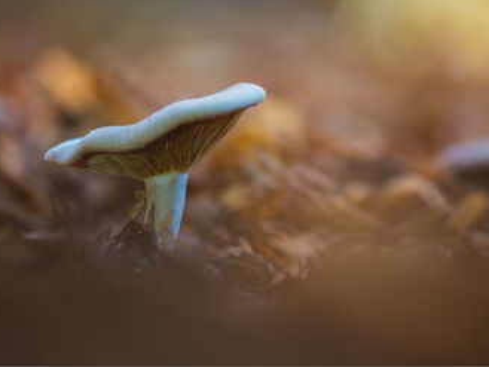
- what is distance of the mushroom stem to the camera
A) 0.8 inches B) 1.7 inches C) 7.8 inches D) 3.6 inches
- C
- Between the mushroom near column 159, row 149 and the surface at column 260, row 211, what's closest to the camera?
A) the surface at column 260, row 211 B) the mushroom near column 159, row 149
- B
- At what distance from the camera does the white mushroom cap near column 162, row 128 appear?
A) 3.8 inches B) 2.2 inches C) 6.6 inches
- C
- How far from the camera would you say the mushroom gills is?
A) 3.3 inches B) 7.3 inches
- B
